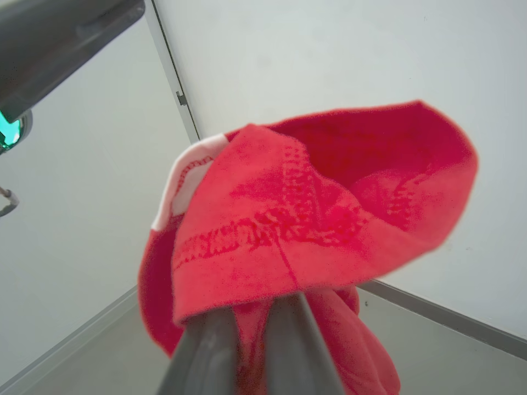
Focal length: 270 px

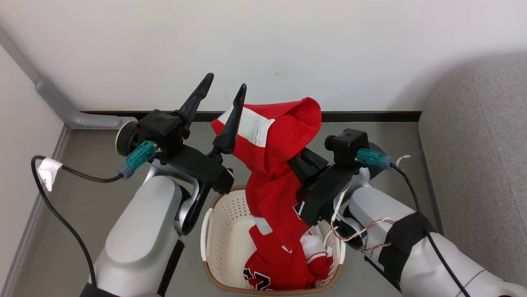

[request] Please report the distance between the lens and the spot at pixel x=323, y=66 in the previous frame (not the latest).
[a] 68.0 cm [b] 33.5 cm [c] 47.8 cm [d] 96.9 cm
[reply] [c]
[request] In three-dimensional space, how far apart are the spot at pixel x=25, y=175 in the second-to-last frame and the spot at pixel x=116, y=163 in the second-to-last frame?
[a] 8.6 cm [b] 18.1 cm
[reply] [b]
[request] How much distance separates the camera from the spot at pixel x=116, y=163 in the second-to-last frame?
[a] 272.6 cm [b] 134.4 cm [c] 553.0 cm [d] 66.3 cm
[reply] [d]
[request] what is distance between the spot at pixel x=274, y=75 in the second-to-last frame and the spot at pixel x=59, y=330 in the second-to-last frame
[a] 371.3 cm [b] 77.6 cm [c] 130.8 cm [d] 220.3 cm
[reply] [b]
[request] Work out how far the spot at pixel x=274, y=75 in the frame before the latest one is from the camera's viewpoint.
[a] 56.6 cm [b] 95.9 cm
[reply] [a]
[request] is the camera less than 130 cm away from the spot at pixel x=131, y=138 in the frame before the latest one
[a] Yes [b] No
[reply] [a]
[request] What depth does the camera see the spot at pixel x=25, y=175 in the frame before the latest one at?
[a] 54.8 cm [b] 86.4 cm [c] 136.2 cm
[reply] [a]
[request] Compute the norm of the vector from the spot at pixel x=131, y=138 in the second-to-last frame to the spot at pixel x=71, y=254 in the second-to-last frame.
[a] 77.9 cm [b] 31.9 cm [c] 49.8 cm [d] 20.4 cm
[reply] [b]
